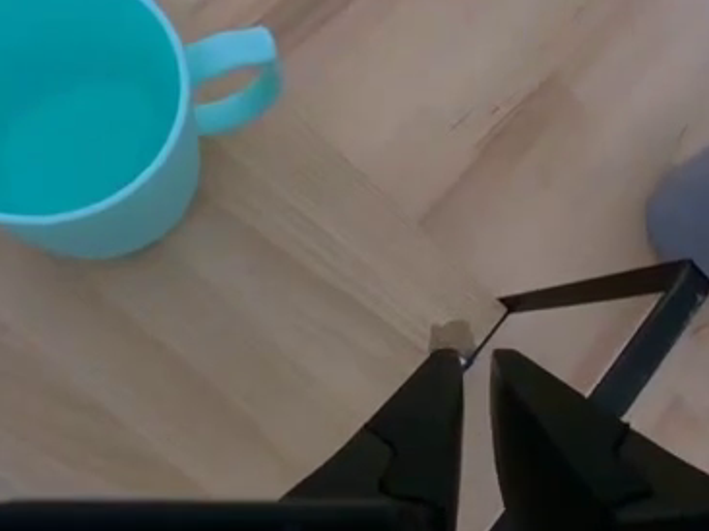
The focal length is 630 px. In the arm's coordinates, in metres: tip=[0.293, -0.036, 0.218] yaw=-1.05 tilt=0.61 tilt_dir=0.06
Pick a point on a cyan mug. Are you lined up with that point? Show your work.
Cyan mug: pixel (37, 103)
Going straight down, the gripper lands at: (320, 392)
Offset right in the image ~ -0.121 m
Offset up in the image ~ 0.113 m
Image right, in the arm's axes = (cos(yaw), sin(yaw)) = (cos(-1.05), sin(-1.05)) = (0.498, -0.867)
Image up, in the arm's axes = (-sin(yaw), cos(yaw)) = (0.867, 0.498)
Move = offset right * image right + offset up * image up = -0.121 * (0.498, -0.867) + 0.113 * (0.867, 0.498) = (0.038, 0.161) m
New position = tip + move = (0.293, -0.036) + (0.038, 0.161) = (0.331, 0.125) m
Distance to move = sqrt(0.038**2 + 0.161**2) = 0.165 m
Lined up (within 0.02 m)? 0.165 >= 0.02, so no
